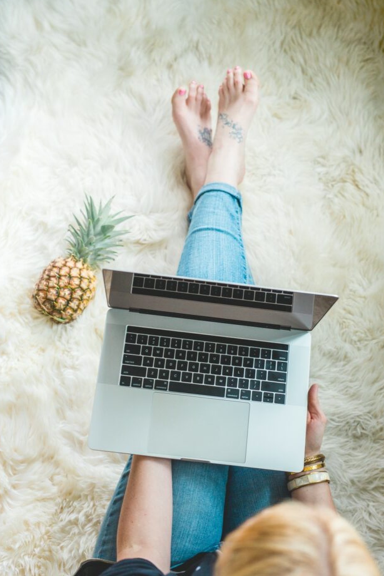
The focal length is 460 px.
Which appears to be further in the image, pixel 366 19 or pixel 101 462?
pixel 366 19

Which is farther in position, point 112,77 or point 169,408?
point 112,77

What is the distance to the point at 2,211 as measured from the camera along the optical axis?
1.18 m

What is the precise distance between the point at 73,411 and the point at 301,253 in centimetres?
68

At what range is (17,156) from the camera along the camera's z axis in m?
1.21

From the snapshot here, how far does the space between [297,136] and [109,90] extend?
52cm

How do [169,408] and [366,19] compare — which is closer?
[169,408]

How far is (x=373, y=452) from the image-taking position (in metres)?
1.08

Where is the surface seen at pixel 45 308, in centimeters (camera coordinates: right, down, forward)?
(-34, 5, 107)

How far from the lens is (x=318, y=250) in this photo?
1184 mm

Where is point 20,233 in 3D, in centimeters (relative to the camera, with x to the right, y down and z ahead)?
(-43, -14, 116)

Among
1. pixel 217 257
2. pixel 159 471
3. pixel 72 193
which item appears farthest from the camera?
pixel 72 193

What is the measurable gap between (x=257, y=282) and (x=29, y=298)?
564 mm

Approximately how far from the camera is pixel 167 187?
1.23 meters

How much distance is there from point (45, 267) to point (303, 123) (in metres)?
0.78

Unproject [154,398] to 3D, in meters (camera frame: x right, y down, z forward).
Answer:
(-0.07, 0.20, 0.85)

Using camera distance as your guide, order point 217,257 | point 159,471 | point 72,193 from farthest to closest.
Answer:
point 72,193 > point 217,257 > point 159,471

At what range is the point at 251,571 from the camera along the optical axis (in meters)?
0.43

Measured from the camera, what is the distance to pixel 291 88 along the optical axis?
1.27 m

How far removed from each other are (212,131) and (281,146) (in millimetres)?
201

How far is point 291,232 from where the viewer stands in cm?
120

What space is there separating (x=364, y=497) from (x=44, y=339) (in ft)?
2.72

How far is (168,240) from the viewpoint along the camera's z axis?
119 centimetres
